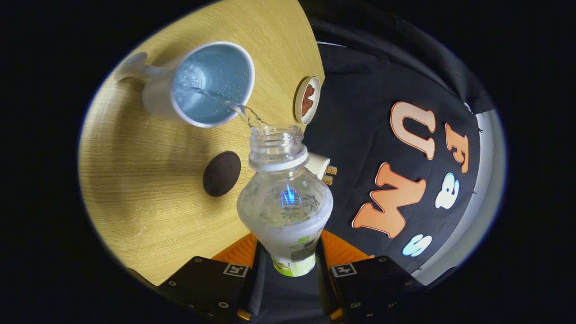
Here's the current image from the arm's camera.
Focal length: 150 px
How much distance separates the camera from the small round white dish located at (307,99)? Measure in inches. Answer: 19.5
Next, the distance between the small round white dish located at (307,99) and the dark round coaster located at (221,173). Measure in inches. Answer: 16.5
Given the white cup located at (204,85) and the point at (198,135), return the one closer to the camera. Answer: white cup located at (204,85)
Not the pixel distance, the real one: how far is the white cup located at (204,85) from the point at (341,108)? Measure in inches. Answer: 26.3
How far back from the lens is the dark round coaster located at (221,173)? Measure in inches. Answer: 11.9
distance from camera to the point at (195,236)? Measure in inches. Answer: 10.8
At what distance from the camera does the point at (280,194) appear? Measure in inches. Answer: 3.2
